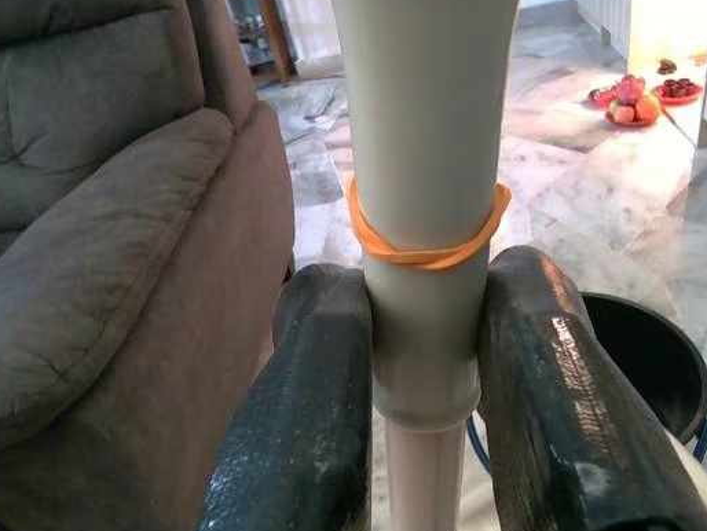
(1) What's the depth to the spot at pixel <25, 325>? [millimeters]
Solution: 580
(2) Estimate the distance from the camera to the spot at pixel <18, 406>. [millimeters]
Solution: 544
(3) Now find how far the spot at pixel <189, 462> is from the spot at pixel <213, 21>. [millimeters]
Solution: 780
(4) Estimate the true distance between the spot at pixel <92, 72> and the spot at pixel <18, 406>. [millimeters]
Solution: 607
